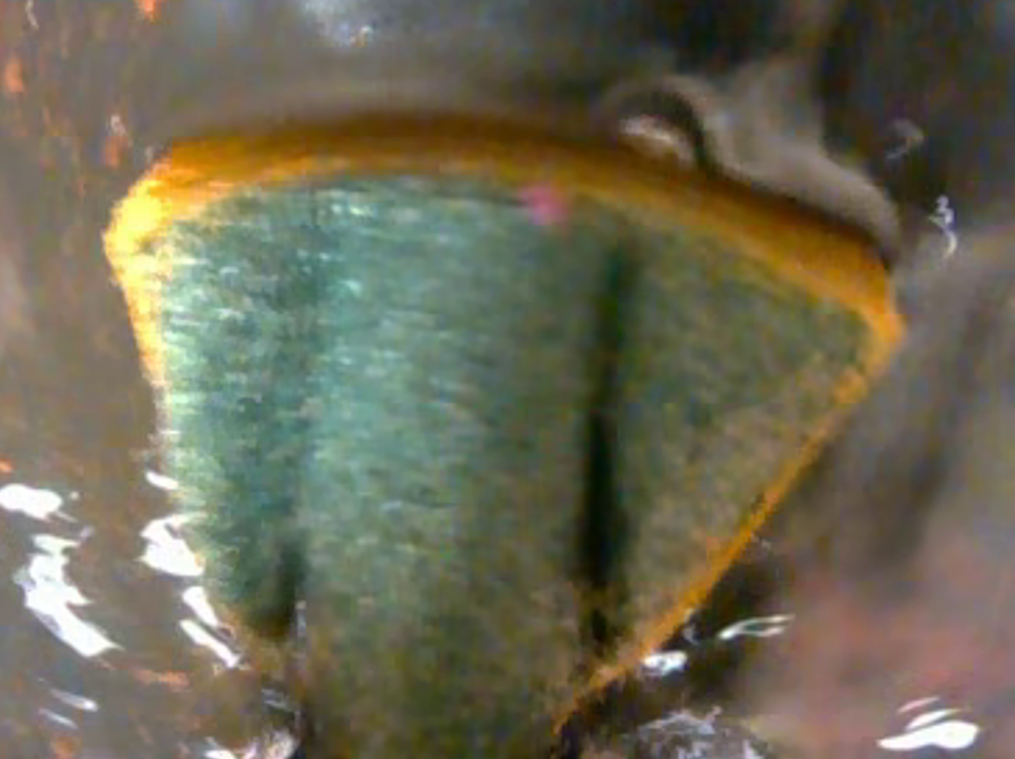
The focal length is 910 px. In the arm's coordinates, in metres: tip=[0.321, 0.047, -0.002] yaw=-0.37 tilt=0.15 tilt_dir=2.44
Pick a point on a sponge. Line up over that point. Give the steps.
Sponge: pixel (468, 426)
Where the gripper would land: (435, 669)
Offset right in the image ≈ 0.004 m
Offset up in the image ≈ 0.036 m
Image right, in the arm's axes = (cos(yaw), sin(yaw)) = (cos(-0.37), sin(-0.37)) = (0.932, -0.362)
Image up, in the arm's axes = (-sin(yaw), cos(yaw)) = (0.362, 0.932)
Move = offset right * image right + offset up * image up = 0.004 * (0.932, -0.362) + 0.036 * (0.362, 0.932) = (0.017, 0.032) m
Goal = tip + move = (0.321, 0.047) + (0.017, 0.032) = (0.338, 0.079) m
Length of the move = sqrt(0.017^2 + 0.032^2) = 0.036 m
Already lined up (within 0.02 m)? 0.036 >= 0.02, so no
